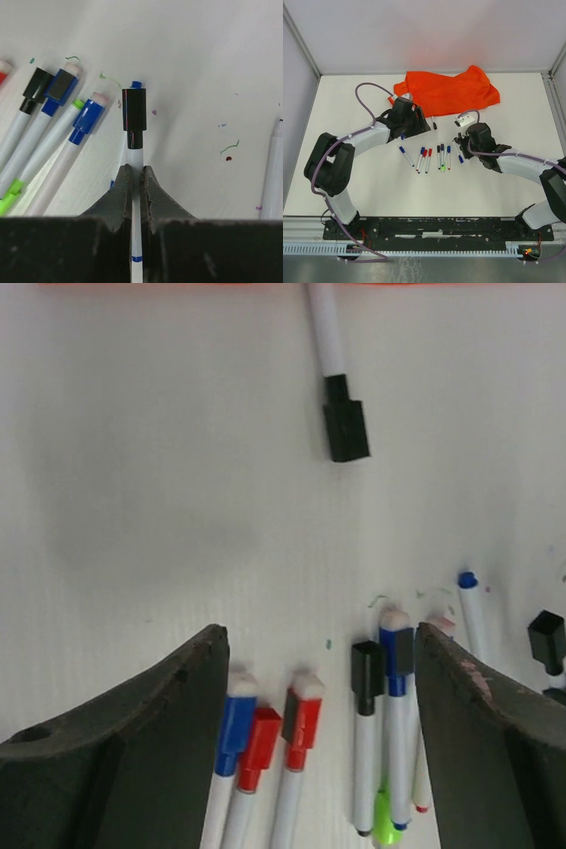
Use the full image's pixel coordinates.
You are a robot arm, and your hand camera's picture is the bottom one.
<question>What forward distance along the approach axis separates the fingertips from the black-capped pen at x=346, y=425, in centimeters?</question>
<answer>Approximately 8.7 cm.</answer>
